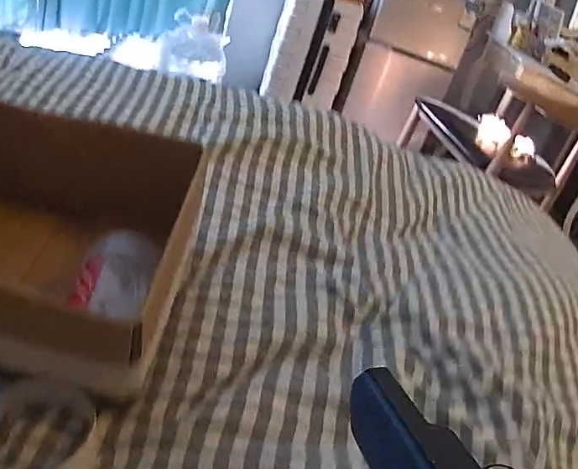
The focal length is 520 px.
Hey, which is nearer the camera, the spot at pixel (278, 188) or the spot at pixel (50, 364)? Looking at the spot at pixel (278, 188) and the spot at pixel (50, 364), what sits nearer the lens is the spot at pixel (50, 364).
The spot at pixel (168, 347): less than 70 centimetres from camera? (Y/N) Y
Quick one: depth of the spot at pixel (242, 146)? Relative to the camera, the spot at pixel (242, 146) sits at a depth of 58.5 centimetres.
What's the camera depth reading for the spot at pixel (131, 197)? The distance between the lens and the spot at pixel (131, 197) is 43.4 centimetres.
Distance of the spot at pixel (155, 456) from the lens? The spot at pixel (155, 456) has a depth from the camera of 29.9 centimetres.
Give the depth of the spot at pixel (309, 35) relative to the camera. The spot at pixel (309, 35) lies at roughly 184.0 centimetres from the camera.
How far are the spot at pixel (278, 188) and the spot at pixel (242, 146) from each other? The 3D distance between the spot at pixel (278, 188) and the spot at pixel (242, 146) comes to 6.8 centimetres.
what's the real distance the spot at pixel (309, 35) to the spot at pixel (168, 347) The vector from the spot at pixel (309, 35) to the spot at pixel (168, 347) has a length of 168.9 centimetres.
